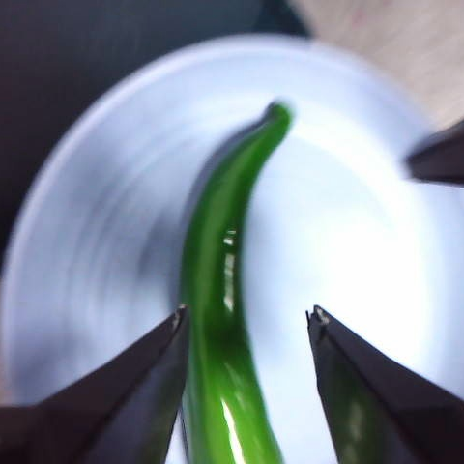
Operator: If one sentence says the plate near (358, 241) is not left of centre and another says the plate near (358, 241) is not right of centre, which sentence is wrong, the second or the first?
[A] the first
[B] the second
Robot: [B] the second
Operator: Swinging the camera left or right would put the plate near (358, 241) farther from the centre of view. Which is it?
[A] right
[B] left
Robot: [B] left
